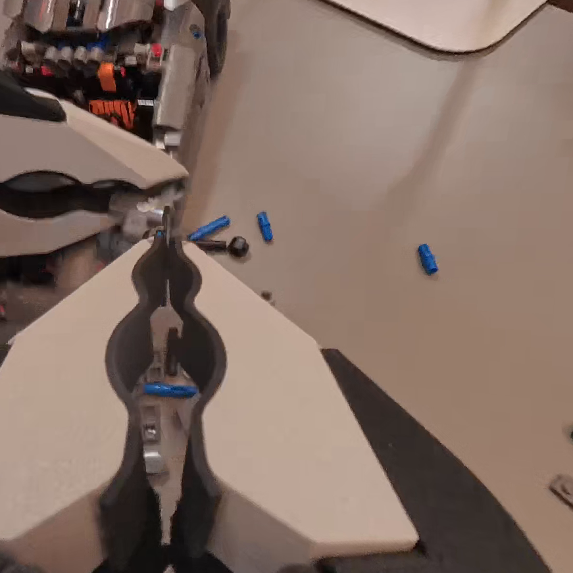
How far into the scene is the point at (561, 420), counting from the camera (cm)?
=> 24.0
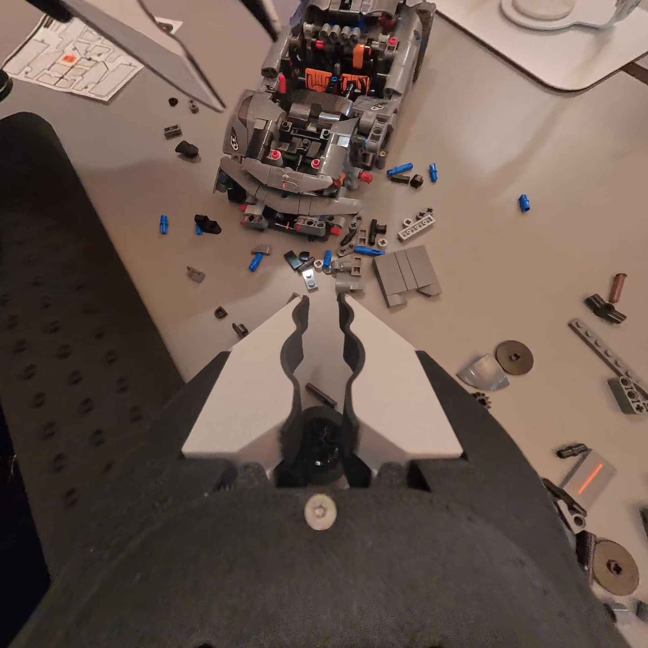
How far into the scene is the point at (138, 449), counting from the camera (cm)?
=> 6.4
